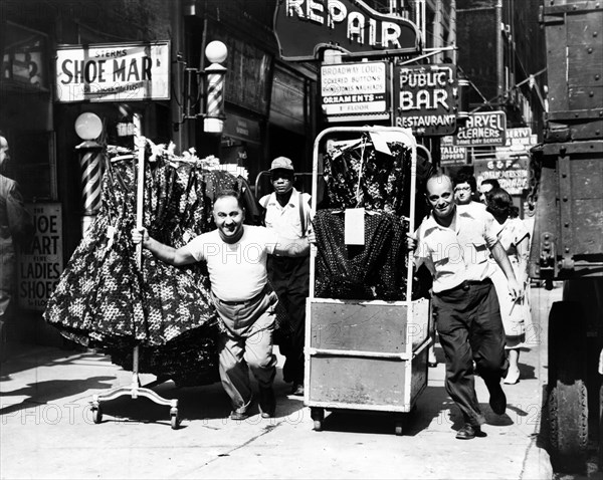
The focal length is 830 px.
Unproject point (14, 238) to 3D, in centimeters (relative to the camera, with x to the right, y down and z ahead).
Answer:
(-231, -1, 673)

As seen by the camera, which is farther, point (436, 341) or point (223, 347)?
point (436, 341)

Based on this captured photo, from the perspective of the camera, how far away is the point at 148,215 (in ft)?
20.2

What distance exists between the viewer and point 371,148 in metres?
6.12

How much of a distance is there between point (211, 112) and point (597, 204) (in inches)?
281

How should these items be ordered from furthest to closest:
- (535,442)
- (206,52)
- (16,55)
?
1. (206,52)
2. (16,55)
3. (535,442)

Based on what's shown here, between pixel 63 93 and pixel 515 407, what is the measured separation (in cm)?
548

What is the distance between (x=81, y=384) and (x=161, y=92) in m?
3.02

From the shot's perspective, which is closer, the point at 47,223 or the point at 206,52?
the point at 47,223

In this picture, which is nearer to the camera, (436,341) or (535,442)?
(535,442)

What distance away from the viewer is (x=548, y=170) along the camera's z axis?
4.61 metres

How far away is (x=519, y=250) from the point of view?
8.23 m

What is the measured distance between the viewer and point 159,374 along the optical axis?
6.23 m

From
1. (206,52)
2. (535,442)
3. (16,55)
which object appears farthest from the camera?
(206,52)

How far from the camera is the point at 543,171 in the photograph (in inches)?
182

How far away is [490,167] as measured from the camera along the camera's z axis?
84.0 feet

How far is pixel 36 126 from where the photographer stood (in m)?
9.25

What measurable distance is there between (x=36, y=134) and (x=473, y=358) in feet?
18.9

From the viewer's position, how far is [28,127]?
919 centimetres

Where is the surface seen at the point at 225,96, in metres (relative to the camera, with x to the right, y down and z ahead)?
(-1.21, -2.29, 13.34)

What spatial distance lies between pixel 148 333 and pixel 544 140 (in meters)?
3.00

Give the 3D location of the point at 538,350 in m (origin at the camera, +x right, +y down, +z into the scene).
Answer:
(2.84, 1.33, 10.01)

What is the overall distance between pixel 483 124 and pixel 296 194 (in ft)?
61.6
